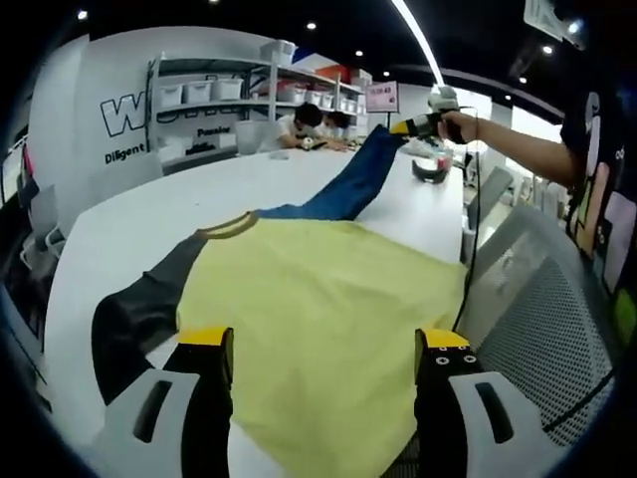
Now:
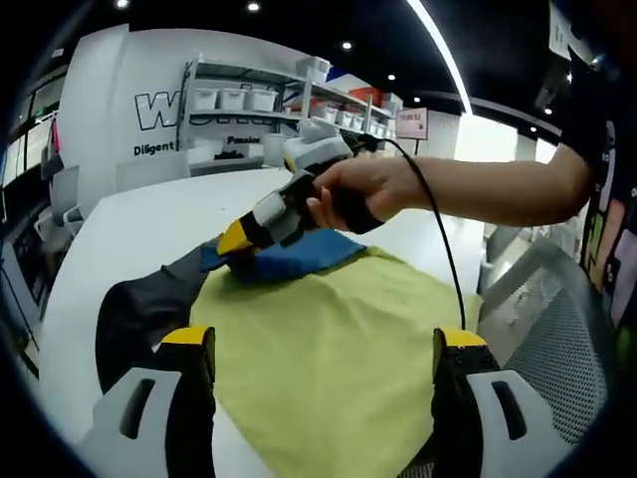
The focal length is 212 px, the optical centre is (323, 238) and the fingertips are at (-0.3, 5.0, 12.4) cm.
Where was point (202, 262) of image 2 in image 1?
[182, 261]
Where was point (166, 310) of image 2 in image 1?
[153, 317]
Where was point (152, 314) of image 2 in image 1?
[140, 323]
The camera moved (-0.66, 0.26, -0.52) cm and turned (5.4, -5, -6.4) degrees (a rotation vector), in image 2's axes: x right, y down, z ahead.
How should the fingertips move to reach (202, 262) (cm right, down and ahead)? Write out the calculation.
Same point in image 1: (182, 261)
Lens distortion: too large to triangulate
Depth ≈ 22.3 cm
Right of the camera ≈ -14.5 cm
Down from the camera ≈ 2.9 cm
From the fingertips = (right, down, depth) - fingertips = (-14.5, 2.9, 22.3) - (-0.3, 5.0, 12.4) = (-14.2, -2.1, 9.9) cm
Is that point where the fingertips would close? no
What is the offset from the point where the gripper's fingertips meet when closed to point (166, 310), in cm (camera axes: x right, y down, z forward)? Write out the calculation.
Same point in image 1: (153, 317)
Lens distortion: too large to triangulate
Depth ≈ 17.5 cm
Right of the camera ≈ -17.2 cm
Down from the camera ≈ 7.9 cm
From the fingertips = (right, down, depth) - fingertips = (-17.2, 7.9, 17.5) - (-0.3, 5.0, 12.4) = (-16.9, 2.9, 5.1) cm
Is that point where the fingertips would close? no
